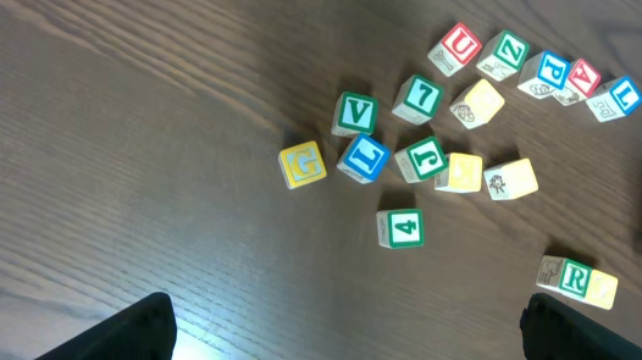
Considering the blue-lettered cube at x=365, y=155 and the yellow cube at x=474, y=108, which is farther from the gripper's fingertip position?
the yellow cube
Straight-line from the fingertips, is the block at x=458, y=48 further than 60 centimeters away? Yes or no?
no
